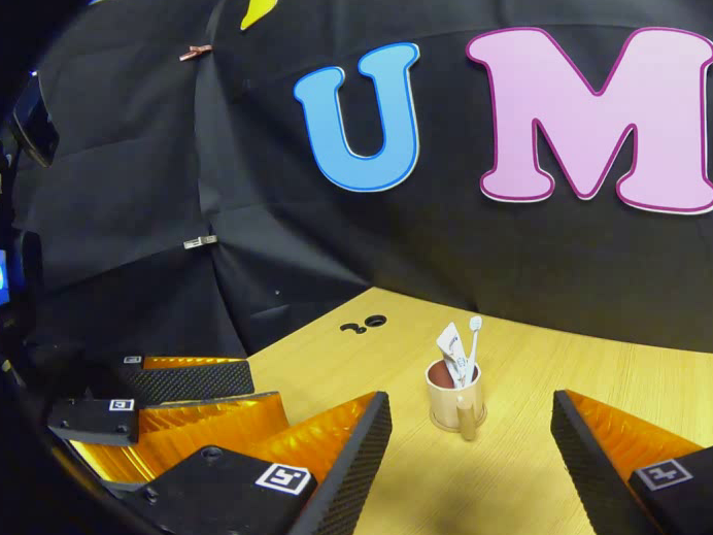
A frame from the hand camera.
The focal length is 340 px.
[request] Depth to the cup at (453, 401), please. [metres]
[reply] Roughly 0.390 meters
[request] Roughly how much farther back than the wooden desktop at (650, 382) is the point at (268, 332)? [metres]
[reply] Roughly 0.750 meters
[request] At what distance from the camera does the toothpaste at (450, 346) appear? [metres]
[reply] Roughly 0.388 meters
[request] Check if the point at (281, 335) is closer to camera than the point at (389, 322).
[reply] Nope
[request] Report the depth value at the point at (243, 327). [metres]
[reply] Roughly 1.097 meters
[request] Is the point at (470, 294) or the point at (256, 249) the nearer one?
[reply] The point at (470, 294)
